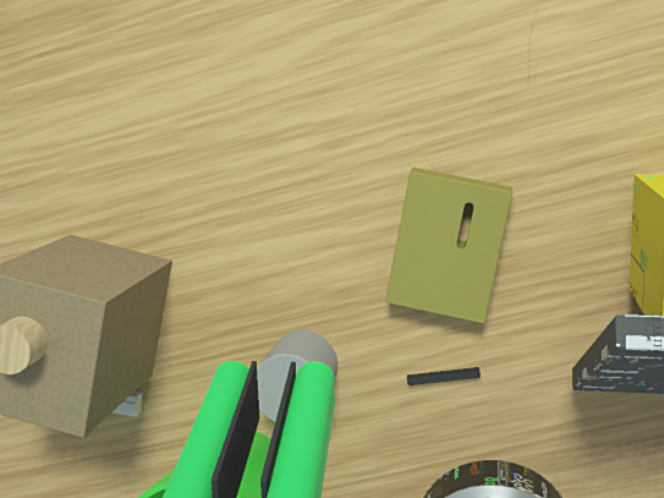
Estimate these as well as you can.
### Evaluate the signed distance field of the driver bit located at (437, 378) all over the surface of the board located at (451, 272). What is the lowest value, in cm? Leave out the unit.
2.8

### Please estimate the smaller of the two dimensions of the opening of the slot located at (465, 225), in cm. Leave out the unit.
0.5

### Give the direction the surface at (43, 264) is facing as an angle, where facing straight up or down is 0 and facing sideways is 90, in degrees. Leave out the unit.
90

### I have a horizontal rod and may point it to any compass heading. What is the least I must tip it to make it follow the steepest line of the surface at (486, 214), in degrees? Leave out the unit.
0

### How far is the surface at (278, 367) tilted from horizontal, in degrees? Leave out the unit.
0

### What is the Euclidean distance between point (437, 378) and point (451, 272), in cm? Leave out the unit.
6.2

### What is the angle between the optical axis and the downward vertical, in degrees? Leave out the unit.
18

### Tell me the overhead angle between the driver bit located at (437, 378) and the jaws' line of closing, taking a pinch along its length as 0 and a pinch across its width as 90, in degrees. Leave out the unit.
10

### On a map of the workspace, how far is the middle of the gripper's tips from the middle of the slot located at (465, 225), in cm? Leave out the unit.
3.7

